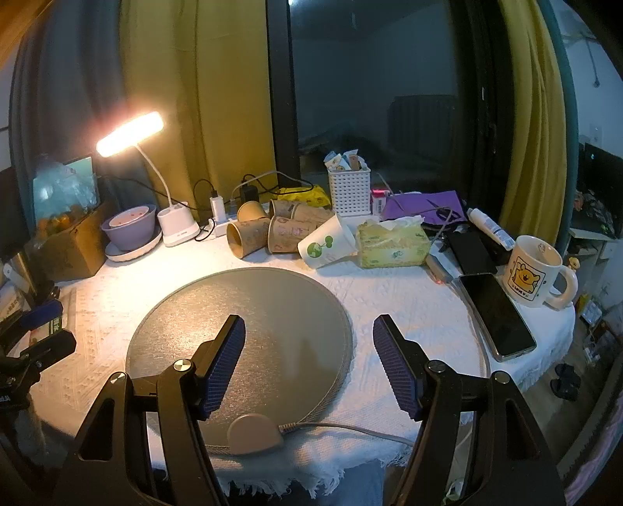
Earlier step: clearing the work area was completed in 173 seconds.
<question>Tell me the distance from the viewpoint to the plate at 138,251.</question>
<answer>roughly 46.9 cm</answer>
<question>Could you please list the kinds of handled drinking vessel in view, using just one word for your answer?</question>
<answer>Mug</answer>
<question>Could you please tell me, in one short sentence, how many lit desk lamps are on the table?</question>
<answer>There is one lit desk lamp on the table.</answer>
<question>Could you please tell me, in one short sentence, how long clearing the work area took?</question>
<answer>Clearing the work area took 173 seconds.</answer>
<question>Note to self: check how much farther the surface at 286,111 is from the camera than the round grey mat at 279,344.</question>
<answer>roughly 29.2 cm</answer>
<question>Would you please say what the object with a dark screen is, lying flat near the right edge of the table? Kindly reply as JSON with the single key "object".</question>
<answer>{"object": "smartphone"}</answer>
